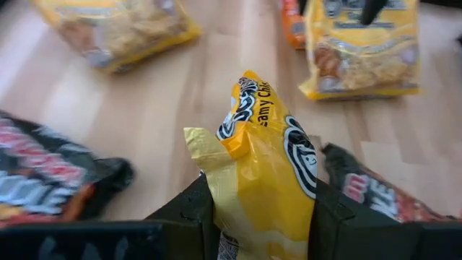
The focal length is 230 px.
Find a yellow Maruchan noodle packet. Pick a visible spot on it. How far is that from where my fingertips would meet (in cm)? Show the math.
Where the fingertips would meet: at (254, 173), depth ~ 11.0 cm
Yellow Maruchan noodle packet: at (263, 156), depth ~ 7.5 cm
Forward = object depth - fingertip depth = 7.5 - 11.0 = -3.5 cm
Right of the fingertips ~ 0.0 cm
Down from the fingertips ~ -1.1 cm
Total distance = sqrt(forward**2 + right**2 + down**2) = sqrt((-3.5)**2 + 0.0**2 + (-1.1)**2) = 3.7 cm
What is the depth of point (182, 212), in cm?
6.2
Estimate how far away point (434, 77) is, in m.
0.302
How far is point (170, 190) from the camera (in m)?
0.193
